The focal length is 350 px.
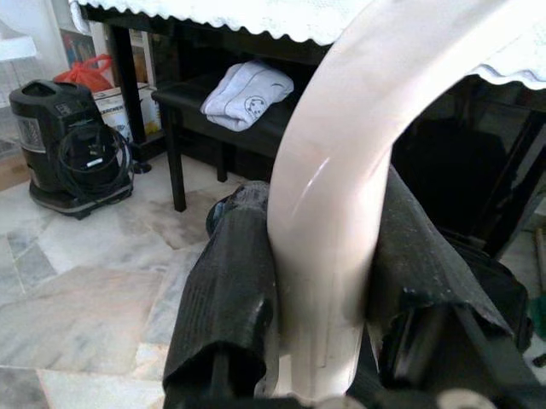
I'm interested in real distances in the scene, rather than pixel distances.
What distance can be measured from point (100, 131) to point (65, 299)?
0.52 meters

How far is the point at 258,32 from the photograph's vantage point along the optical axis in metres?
0.83

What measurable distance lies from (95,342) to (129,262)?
0.836 ft

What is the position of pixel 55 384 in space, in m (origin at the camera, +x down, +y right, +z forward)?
(0.426, -0.494, 0.752)

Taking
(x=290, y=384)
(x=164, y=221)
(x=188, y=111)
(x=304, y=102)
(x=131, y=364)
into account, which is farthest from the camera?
(x=164, y=221)

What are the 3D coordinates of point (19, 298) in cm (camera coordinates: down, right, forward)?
(28.0, -69.0, 90.3)

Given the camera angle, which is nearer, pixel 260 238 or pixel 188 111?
pixel 260 238

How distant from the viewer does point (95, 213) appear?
119.8cm

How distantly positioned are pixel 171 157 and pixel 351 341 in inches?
44.78

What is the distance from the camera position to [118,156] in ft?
4.05

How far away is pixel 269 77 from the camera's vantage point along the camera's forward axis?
0.91 metres

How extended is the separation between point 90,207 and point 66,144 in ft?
0.79

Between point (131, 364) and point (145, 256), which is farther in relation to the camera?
point (145, 256)

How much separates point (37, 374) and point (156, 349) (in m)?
0.26

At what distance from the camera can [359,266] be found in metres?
0.06

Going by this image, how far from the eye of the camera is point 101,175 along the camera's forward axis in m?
1.14

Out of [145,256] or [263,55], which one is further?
[145,256]

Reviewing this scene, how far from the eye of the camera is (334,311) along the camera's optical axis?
6.8 cm

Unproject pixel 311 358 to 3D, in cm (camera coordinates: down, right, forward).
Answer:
(3.7, 0.8, 7.7)

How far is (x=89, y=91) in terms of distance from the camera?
3.691 ft

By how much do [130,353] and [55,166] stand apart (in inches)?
24.16

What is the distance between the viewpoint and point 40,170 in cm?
110.0

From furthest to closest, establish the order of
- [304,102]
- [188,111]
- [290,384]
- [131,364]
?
[188,111] → [131,364] → [290,384] → [304,102]
